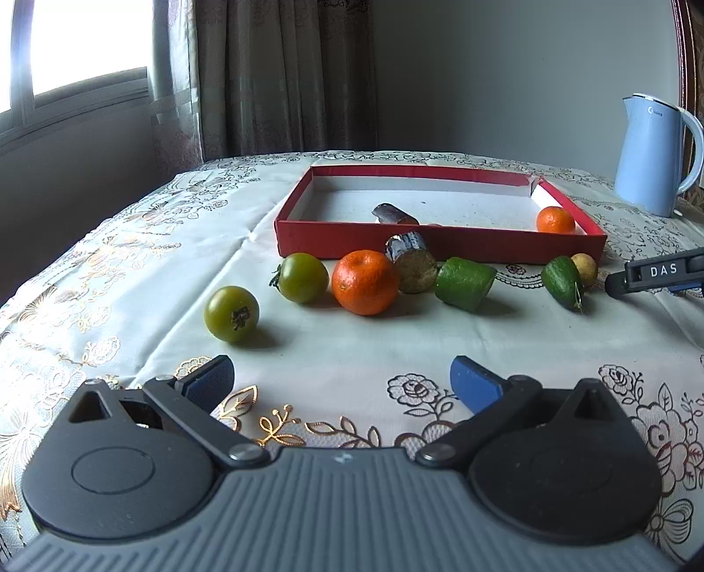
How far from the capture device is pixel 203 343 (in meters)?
0.193

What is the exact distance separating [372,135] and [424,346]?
1334mm

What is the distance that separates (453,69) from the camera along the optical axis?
1.031 metres

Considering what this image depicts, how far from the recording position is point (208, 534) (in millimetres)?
37

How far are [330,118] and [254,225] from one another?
1015mm

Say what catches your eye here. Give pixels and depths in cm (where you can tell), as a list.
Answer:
- light blue electric kettle [651, 154]
- orange mandarin [555, 220]: 27.7 cm
- red tray [352, 240]: 26.3 cm
- brown longan [584, 268]: 21.9 cm

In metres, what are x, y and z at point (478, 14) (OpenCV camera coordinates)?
(0.512, -0.995, 0.856)

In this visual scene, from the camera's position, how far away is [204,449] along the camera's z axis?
0.063 meters

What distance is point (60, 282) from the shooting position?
26.1cm

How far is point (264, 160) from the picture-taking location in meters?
0.619

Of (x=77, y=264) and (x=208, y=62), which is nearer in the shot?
(x=77, y=264)

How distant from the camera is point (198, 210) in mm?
403

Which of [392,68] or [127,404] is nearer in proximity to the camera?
[127,404]

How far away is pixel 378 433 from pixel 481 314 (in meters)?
0.115

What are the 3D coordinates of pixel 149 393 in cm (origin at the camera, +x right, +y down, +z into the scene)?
(-5.8, 3.4, 8.1)

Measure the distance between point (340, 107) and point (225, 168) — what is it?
2.550 feet

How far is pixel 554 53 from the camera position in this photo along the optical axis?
2.542ft
